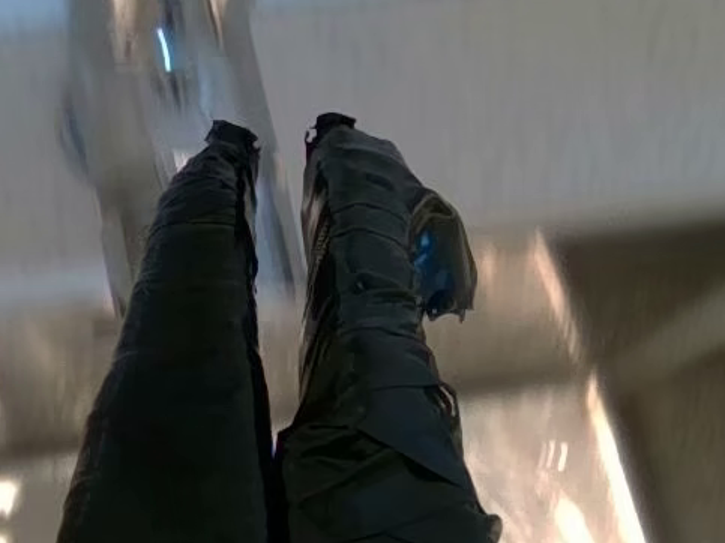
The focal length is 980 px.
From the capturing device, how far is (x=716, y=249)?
375mm

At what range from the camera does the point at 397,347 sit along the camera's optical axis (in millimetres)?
106

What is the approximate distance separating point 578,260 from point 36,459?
0.821 feet

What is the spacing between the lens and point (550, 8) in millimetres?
335

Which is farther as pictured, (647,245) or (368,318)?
(647,245)

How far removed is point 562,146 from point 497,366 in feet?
0.647

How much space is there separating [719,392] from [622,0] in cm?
18.2

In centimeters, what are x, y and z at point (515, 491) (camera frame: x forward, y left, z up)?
(49.3, -6.9, -10.5)

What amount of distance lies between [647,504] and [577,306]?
12.8 cm

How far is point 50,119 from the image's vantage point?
0.915 ft

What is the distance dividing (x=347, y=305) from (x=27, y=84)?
0.671 ft

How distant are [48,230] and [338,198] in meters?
0.166

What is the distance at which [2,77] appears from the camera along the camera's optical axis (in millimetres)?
278

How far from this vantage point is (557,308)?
1.399 feet

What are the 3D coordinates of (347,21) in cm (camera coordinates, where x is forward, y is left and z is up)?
(31.6, 0.6, 7.9)

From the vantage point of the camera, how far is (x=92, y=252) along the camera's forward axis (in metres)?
0.271

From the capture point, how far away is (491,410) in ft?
1.649

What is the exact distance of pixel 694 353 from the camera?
0.452 meters

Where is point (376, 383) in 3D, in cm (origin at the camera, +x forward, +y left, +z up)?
(10.0, -0.1, -1.1)
